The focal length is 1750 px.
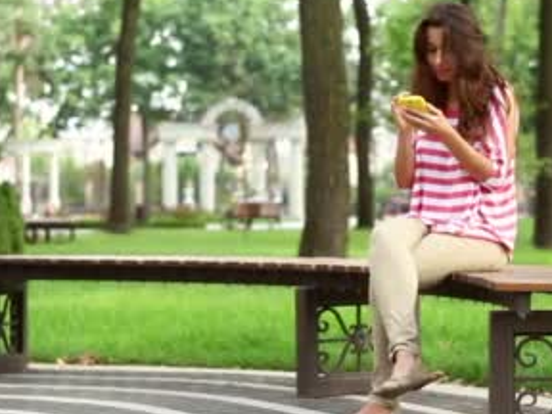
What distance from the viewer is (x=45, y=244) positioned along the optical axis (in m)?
29.6

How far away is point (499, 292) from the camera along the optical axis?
22.8 ft

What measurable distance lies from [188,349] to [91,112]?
184 feet

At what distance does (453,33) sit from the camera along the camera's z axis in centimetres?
746

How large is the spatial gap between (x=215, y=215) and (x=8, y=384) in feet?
134

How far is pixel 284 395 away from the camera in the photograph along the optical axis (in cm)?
912

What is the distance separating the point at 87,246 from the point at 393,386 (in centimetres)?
2086

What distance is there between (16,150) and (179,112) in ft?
29.7

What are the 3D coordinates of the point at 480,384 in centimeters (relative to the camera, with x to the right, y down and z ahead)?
(113, 98, 968)

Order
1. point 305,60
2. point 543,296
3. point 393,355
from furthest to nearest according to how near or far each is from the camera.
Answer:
point 305,60
point 543,296
point 393,355

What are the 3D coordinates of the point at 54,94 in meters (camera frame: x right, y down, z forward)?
(-8.58, -4.34, 67.87)

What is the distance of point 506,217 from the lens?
7642mm

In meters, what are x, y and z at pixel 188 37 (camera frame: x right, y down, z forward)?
(-3.40, -6.62, 68.26)

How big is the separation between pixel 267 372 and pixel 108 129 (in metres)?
59.0

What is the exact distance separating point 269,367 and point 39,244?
19503mm

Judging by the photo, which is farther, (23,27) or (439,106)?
(23,27)

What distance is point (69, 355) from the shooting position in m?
11.5

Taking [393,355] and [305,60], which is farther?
[305,60]

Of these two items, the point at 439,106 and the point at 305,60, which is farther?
the point at 305,60

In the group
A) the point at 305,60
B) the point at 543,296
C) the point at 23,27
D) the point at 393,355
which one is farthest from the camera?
the point at 23,27

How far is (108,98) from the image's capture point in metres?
66.8

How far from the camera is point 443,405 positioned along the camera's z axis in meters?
8.62

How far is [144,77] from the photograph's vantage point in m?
67.1
